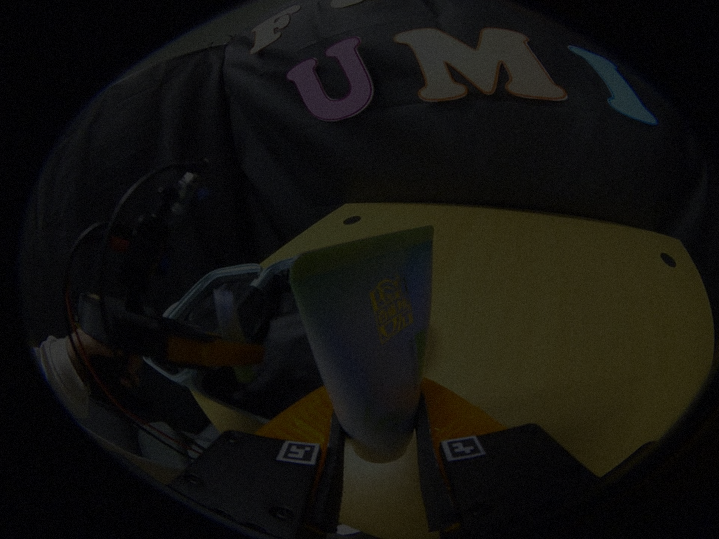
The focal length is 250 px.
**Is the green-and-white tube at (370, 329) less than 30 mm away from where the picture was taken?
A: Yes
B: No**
B: No

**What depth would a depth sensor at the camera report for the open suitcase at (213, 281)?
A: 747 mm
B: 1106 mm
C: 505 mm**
C: 505 mm

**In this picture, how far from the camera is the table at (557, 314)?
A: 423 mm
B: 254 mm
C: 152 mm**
B: 254 mm

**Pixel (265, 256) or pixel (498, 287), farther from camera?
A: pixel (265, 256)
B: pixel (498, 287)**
A: pixel (265, 256)

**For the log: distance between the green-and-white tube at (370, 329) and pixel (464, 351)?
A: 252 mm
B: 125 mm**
A: 252 mm

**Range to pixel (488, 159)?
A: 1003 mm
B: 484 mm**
B: 484 mm

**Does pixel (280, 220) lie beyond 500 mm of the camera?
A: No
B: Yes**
B: Yes

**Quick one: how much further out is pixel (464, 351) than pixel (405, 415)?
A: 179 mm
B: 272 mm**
A: 179 mm

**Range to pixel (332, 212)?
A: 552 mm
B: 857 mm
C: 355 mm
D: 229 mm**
B: 857 mm

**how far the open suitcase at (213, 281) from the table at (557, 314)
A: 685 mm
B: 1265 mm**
A: 685 mm

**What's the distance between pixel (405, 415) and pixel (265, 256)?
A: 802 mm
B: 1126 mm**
B: 1126 mm

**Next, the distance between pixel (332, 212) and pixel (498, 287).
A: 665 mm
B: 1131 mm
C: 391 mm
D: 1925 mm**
A: 665 mm

